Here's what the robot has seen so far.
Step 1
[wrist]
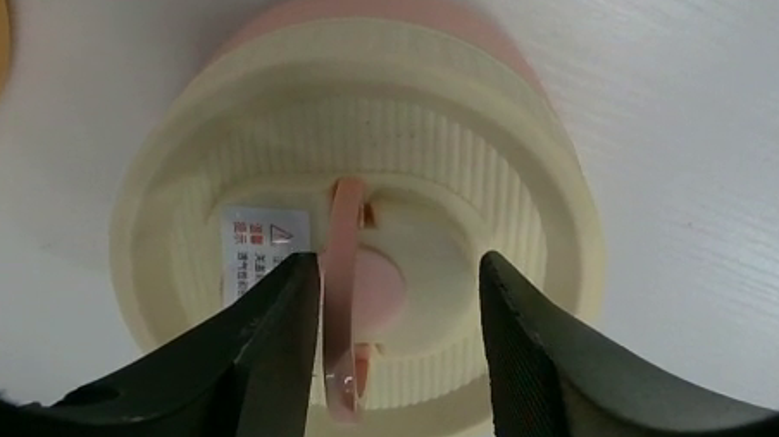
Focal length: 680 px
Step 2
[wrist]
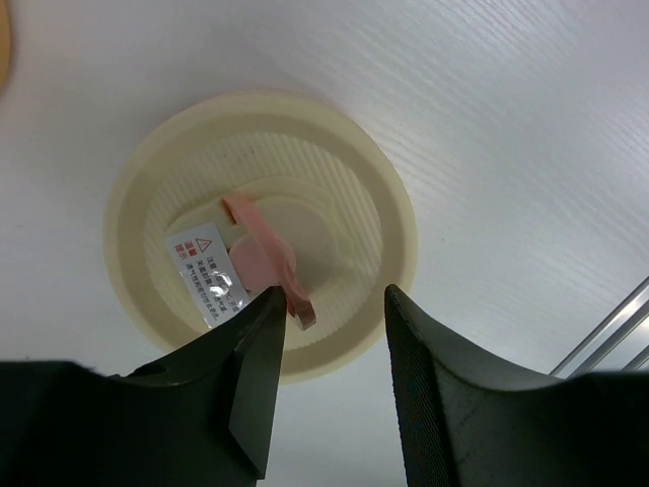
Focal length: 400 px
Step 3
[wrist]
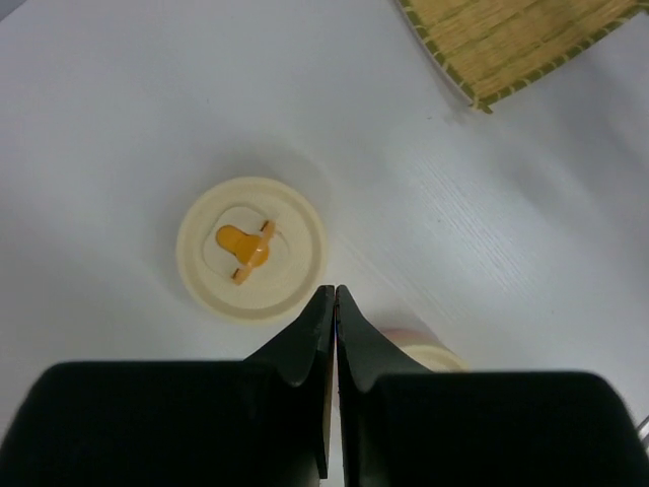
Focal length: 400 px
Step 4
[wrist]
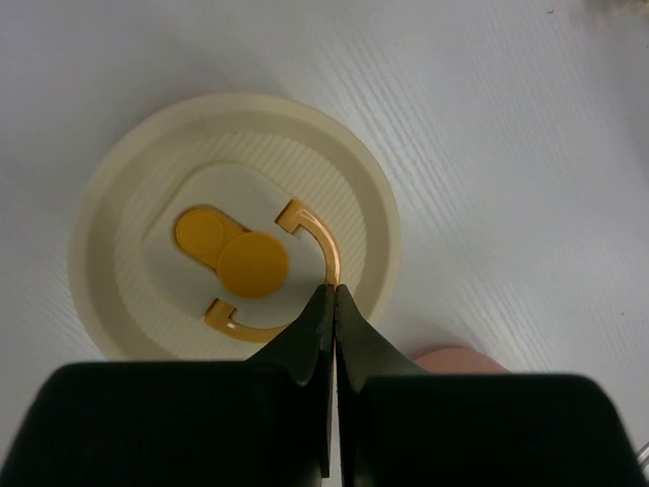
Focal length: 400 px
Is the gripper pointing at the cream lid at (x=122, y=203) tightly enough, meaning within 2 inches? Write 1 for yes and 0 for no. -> 0
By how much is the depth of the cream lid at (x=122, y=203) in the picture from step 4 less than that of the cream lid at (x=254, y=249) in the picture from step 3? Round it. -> 7 inches
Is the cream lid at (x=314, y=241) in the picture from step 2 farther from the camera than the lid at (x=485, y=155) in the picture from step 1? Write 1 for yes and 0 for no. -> 1
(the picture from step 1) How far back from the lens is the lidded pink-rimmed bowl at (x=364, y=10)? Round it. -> 6 inches
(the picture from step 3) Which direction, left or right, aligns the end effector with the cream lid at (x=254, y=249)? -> Left
